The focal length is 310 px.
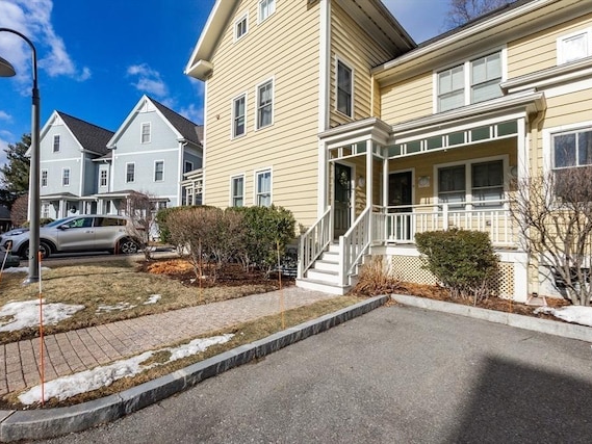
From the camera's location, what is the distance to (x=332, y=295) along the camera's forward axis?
6.47 m

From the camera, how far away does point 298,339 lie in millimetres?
4189

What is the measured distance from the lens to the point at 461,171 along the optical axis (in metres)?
8.88

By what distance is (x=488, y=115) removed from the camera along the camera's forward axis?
6.75m

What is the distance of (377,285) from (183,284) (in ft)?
14.3

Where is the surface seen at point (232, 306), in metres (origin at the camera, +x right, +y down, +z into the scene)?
(-1.13, 1.50, 5.55)

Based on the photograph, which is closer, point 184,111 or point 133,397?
point 133,397

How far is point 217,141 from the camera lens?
41.4 ft

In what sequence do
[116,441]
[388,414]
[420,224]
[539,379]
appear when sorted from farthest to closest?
[420,224], [539,379], [388,414], [116,441]

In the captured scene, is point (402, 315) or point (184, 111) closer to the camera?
point (402, 315)

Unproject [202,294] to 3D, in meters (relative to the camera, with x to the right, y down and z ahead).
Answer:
(-1.87, 1.45, 6.20)

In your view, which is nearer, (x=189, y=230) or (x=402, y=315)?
(x=402, y=315)

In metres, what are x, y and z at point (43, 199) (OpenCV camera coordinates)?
(-21.51, -1.94, 26.12)

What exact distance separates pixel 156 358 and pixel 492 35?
10.6 m

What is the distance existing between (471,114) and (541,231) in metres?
2.83

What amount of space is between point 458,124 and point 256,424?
7.27 metres

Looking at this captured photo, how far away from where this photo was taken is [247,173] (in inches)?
437

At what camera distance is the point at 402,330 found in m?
4.78

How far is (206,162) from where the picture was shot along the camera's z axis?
13.2m

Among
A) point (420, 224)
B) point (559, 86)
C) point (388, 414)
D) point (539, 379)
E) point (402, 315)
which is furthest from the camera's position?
point (420, 224)

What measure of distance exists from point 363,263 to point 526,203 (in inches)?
131

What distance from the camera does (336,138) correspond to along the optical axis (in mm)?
8362

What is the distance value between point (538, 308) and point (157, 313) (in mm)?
6469
